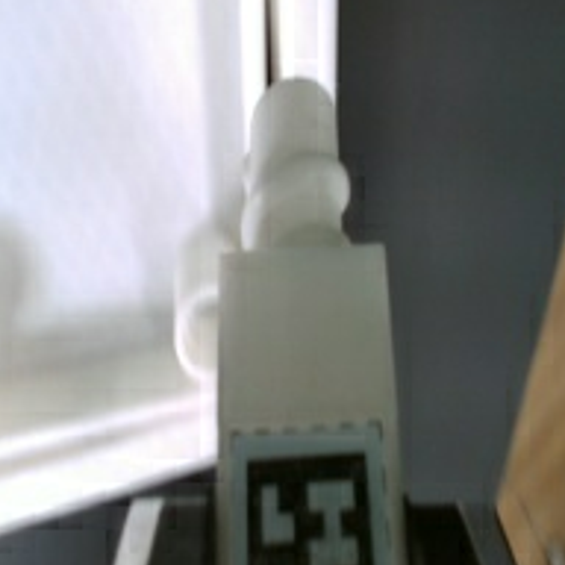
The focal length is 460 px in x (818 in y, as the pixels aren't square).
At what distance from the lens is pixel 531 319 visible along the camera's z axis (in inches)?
10.85

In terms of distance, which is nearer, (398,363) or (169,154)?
(169,154)

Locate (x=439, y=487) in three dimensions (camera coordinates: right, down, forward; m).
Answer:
(0.104, 0.076, 0.311)

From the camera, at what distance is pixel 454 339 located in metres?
0.269

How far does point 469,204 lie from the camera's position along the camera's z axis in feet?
0.789

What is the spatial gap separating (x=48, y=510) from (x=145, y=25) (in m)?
0.142

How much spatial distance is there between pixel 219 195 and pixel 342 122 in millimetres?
59

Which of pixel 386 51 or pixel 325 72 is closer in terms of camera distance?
pixel 325 72

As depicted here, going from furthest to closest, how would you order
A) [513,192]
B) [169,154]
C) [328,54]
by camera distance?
[513,192] → [169,154] → [328,54]

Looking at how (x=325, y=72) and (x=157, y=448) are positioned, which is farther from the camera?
(x=157, y=448)

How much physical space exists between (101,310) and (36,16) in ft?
0.253

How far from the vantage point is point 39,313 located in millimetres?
211

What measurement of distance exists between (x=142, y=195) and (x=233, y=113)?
1.77 inches

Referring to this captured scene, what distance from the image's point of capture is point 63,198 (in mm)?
197

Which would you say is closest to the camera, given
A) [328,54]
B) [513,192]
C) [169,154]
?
[328,54]

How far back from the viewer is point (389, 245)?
239 mm

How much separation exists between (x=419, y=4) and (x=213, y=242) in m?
0.108

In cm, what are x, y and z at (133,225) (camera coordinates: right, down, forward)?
(-6.6, -1.4, 20.6)

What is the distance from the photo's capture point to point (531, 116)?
0.231 meters

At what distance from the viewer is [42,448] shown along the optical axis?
0.739 ft

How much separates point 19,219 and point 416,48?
17.6 cm

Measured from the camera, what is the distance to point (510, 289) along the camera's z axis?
265 millimetres

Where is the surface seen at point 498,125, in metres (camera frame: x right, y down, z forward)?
(0.105, -0.043, 0.228)
